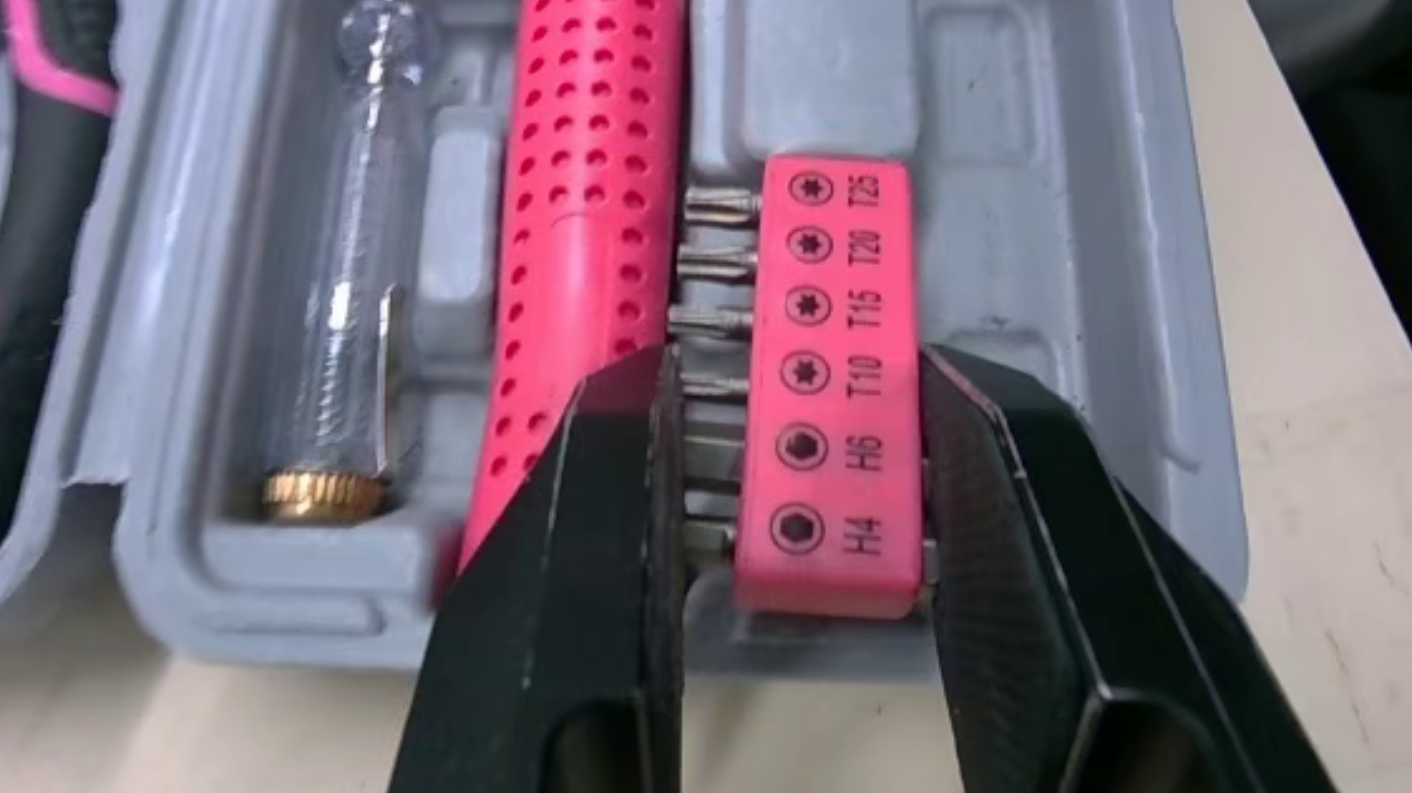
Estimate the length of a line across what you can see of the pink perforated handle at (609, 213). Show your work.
Actual size ≈ 2.1 cm
Edge pixels: (504, 202), (672, 221)
Apparent size = √((672 − 504)² + (221 − 202)²) = 169 px
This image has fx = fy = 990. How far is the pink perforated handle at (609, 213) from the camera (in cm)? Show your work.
Depth = focal length × actual size / apparent size = 990 × 2.1 / 169 = 12.3 cm
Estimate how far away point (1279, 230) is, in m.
0.147
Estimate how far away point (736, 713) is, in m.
0.125
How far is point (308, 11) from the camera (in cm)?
12.6
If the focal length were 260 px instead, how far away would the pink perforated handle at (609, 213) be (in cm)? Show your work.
Depth = focal length × actual size / apparent size = 260 × 2.1 / 169 = 3.2 cm
